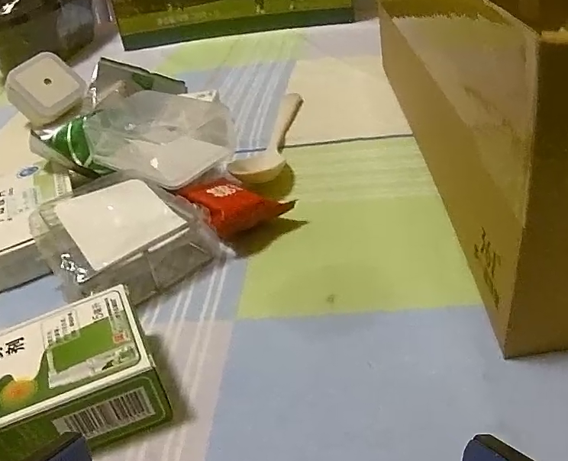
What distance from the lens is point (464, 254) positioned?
0.272 metres

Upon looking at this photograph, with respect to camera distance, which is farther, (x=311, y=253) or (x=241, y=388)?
(x=311, y=253)

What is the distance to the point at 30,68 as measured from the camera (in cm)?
48.6

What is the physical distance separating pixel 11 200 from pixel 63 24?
1.267 feet

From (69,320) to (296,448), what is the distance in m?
0.106

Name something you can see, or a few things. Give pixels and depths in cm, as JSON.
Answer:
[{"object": "tablecloth", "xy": [354, 423], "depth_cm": 20.0}, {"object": "packet", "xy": [233, 200], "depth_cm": 30.0}]

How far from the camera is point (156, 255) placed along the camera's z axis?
0.881 ft

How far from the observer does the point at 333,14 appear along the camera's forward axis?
611 millimetres

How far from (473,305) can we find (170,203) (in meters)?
0.159

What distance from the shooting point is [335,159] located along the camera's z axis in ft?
1.210

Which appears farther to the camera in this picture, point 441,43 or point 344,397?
point 441,43

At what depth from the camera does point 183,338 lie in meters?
0.249

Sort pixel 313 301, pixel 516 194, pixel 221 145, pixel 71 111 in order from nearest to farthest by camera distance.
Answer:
1. pixel 516 194
2. pixel 313 301
3. pixel 221 145
4. pixel 71 111

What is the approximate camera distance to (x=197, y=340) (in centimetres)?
24.7

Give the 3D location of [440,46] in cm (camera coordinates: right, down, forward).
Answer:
(7.3, -8.8, 25.4)

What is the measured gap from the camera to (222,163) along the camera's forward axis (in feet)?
1.081

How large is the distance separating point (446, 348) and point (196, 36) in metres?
0.522

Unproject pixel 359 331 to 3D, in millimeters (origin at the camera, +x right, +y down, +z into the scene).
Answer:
(32, 43, 239)
